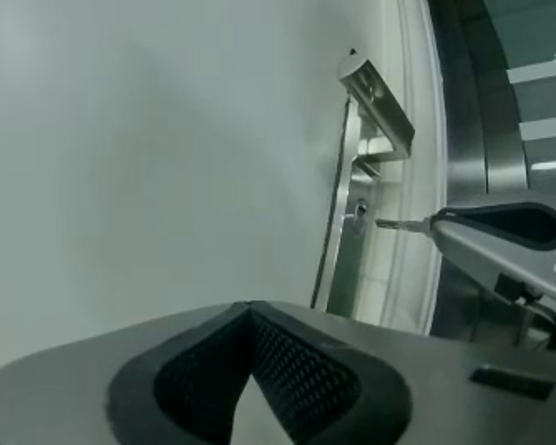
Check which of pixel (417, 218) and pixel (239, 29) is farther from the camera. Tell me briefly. Out of pixel (417, 218) and pixel (239, 29), the one further from the camera is pixel (417, 218).
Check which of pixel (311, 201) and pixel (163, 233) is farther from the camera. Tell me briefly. Out of pixel (311, 201) and pixel (163, 233), the one further from the camera is pixel (311, 201).
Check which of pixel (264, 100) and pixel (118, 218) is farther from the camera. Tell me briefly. Out of pixel (264, 100) and pixel (118, 218), the one further from the camera is pixel (264, 100).
